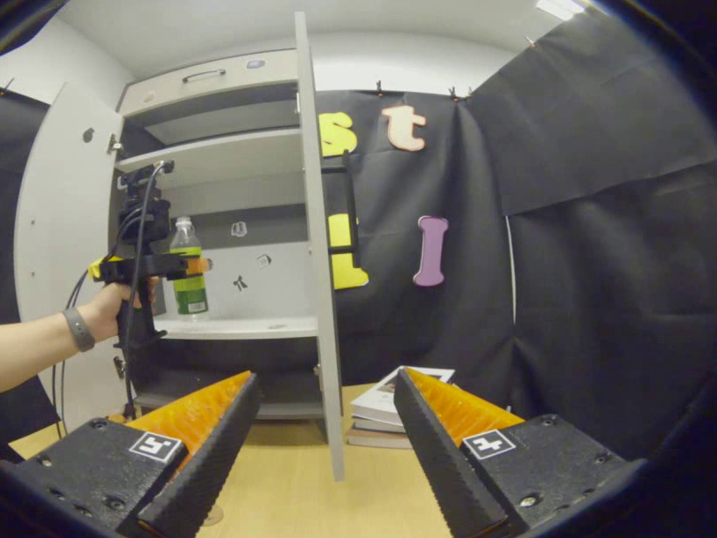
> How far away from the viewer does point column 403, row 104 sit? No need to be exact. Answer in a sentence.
The camera is 112cm from point column 403, row 104.
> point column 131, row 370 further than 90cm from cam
nope
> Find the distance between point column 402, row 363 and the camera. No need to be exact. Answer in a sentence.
I'd say 109cm.
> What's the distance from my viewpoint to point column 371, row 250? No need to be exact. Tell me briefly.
Estimated at 104cm.
